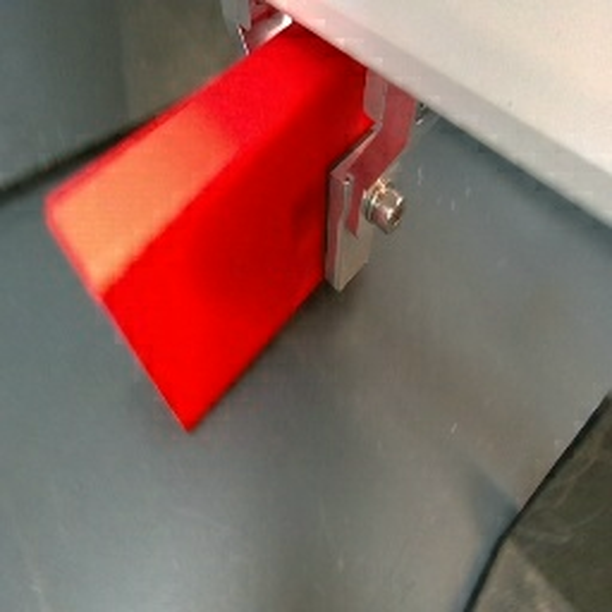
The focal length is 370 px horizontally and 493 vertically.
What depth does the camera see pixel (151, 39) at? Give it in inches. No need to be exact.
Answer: 8 inches
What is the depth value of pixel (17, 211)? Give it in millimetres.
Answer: 166 millimetres
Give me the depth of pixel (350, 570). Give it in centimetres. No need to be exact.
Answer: 11 centimetres
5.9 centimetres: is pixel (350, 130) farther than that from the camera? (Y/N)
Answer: Y
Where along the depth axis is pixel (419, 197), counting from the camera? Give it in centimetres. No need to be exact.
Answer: 19 centimetres
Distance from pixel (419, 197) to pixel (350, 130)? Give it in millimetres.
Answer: 85 millimetres
